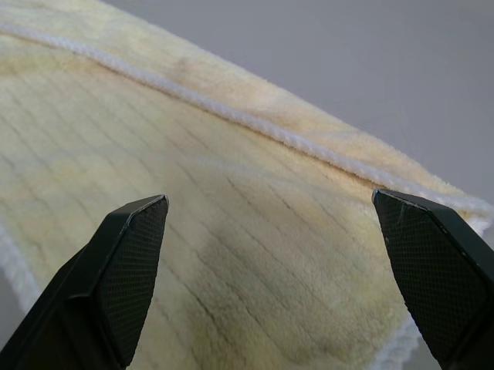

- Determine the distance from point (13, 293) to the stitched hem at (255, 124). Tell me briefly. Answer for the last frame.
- I get 15.1 centimetres.
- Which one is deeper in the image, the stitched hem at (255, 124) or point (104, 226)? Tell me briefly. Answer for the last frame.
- I'd go with the stitched hem at (255, 124).
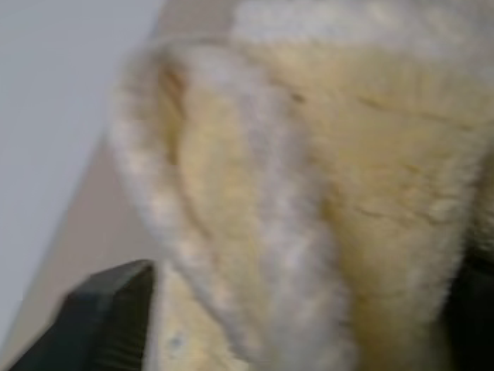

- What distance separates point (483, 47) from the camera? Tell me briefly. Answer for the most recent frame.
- That's 7.6 centimetres.
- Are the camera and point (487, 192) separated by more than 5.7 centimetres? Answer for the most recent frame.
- Yes.
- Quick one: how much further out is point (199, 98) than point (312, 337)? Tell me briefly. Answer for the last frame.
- It's 2.1 centimetres deeper.
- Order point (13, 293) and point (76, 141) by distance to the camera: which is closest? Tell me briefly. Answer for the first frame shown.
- Point (13, 293), by the look of it.
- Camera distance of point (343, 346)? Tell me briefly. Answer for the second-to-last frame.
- Point (343, 346) sits about 11.7 centimetres away.
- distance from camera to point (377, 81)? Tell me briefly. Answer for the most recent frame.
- That's 7.7 centimetres.
